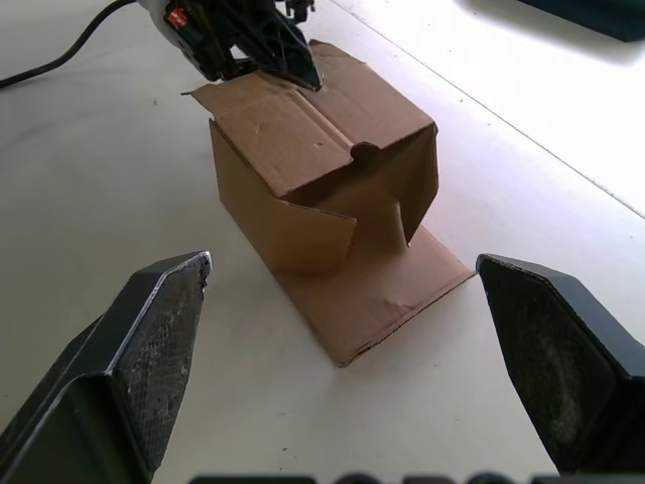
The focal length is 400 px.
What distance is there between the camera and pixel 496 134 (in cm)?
30.3

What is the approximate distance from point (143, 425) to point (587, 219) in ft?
0.923

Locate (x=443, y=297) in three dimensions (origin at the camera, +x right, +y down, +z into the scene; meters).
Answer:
(0.066, 0.032, 0.221)

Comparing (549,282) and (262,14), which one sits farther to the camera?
(262,14)

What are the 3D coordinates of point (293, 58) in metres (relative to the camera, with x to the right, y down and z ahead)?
(-0.017, -0.098, 0.213)

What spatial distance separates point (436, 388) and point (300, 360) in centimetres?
6.8

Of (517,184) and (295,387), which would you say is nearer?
(295,387)

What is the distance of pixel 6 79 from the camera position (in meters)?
0.306

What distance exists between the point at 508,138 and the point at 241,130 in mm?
211

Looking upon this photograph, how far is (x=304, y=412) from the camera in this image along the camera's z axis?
0.606 feet

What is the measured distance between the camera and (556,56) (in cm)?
37.2

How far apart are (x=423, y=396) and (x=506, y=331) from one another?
4.52 inches

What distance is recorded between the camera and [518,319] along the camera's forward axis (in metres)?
0.083

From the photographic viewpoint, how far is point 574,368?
6.5 cm

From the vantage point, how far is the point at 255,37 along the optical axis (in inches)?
8.29

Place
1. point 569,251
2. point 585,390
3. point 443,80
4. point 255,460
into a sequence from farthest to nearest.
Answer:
point 443,80 → point 569,251 → point 255,460 → point 585,390

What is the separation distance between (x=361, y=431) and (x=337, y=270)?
0.084m

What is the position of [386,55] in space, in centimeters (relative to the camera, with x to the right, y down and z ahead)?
(5.6, -17.0, 36.4)

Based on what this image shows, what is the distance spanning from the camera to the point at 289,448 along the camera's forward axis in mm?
176

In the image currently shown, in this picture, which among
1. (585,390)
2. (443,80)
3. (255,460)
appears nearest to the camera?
(585,390)

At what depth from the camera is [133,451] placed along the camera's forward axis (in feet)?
0.207

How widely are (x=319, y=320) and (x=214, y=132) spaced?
11.1 centimetres

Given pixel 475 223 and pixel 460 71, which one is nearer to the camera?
pixel 475 223
